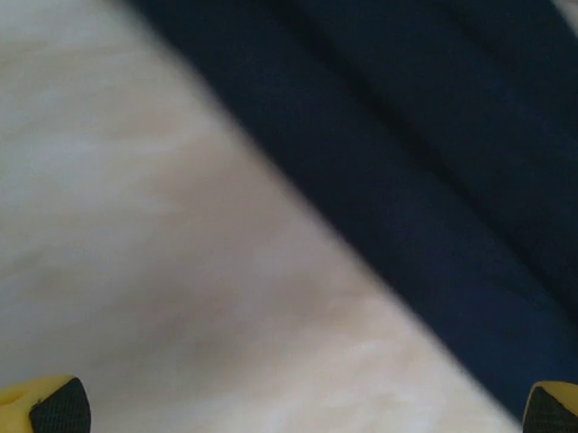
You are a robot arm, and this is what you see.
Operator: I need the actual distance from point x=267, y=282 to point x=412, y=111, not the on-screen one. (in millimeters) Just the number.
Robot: 108
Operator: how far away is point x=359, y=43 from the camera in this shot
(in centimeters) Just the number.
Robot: 23.1
